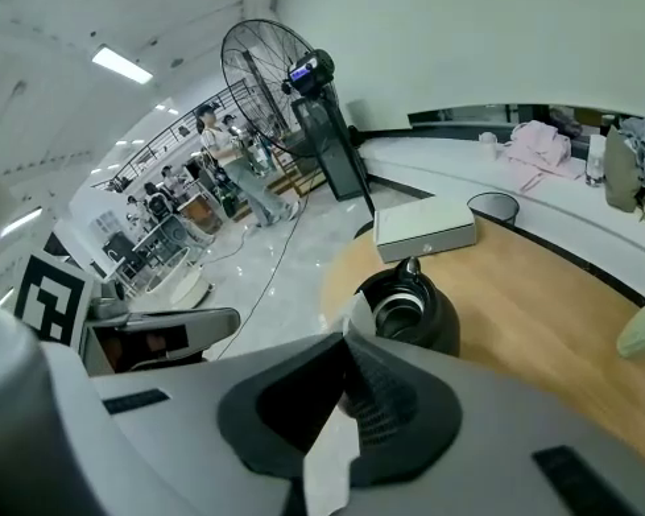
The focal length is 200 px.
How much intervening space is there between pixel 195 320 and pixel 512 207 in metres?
1.06

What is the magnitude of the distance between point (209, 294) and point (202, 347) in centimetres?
209.0

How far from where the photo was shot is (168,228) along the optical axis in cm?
295.8

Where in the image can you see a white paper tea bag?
(327, 471)

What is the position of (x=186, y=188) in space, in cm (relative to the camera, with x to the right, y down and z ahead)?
(-307.6, -150.3, 396.1)

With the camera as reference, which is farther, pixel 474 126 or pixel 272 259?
pixel 272 259

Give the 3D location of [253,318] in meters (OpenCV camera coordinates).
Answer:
(-0.471, 0.413, 1.330)

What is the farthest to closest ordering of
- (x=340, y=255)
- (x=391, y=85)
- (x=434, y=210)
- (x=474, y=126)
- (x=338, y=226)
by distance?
(x=338, y=226), (x=391, y=85), (x=474, y=126), (x=340, y=255), (x=434, y=210)

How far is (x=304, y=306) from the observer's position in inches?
46.59

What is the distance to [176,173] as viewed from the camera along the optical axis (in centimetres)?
402.8

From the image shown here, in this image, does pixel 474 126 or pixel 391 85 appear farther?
pixel 391 85

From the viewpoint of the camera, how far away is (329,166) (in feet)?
5.90

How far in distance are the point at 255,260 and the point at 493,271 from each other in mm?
1918

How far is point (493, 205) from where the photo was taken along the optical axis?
0.72m

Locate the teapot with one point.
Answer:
[408, 310]

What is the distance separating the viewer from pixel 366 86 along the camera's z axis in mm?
1286

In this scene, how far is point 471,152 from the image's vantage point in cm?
81.2

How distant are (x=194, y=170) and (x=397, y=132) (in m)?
4.50

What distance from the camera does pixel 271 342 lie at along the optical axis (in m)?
1.11
